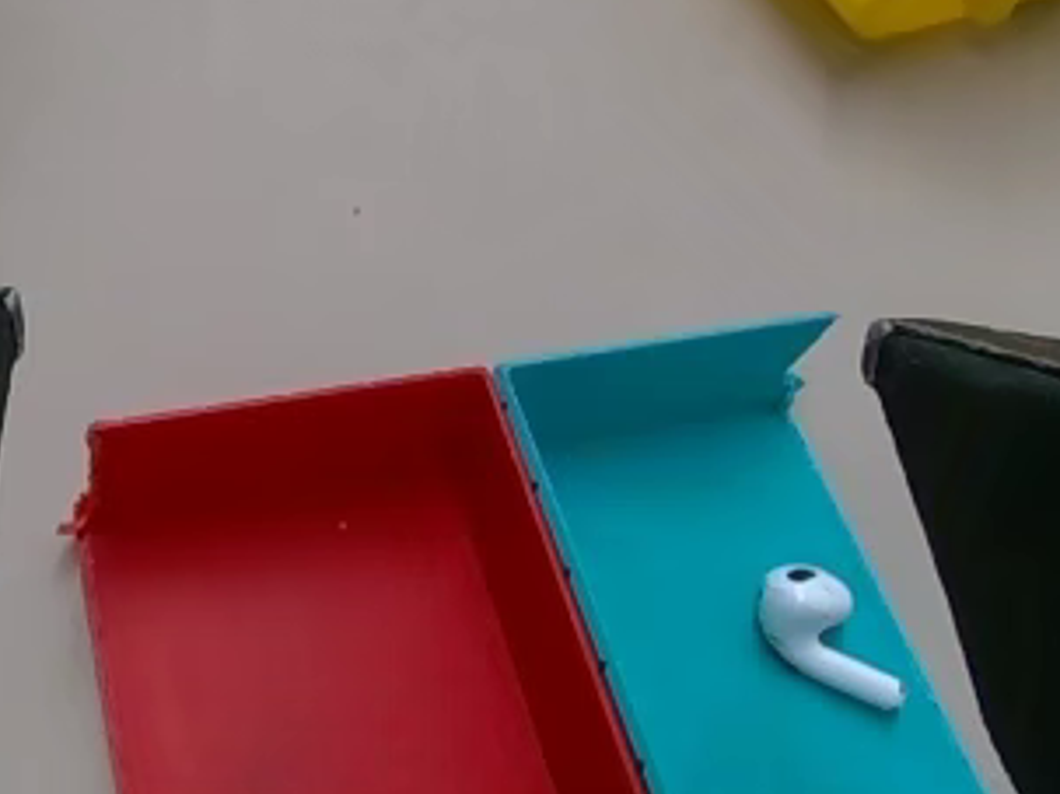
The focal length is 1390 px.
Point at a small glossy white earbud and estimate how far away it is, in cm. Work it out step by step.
Pixel: (806, 603)
Endpoints: (782, 569), (854, 698)
Size in the image = sqrt((854 - 782)^2 + (698 - 569)^2) = 148 px
True size ≈ 2.4 cm
Distance from the camera = focal length * true size / size in the image = 1390 * 2.4 / 148 = 22.5 cm
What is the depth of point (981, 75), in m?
0.352
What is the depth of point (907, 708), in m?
0.236
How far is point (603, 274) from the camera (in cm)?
29.2
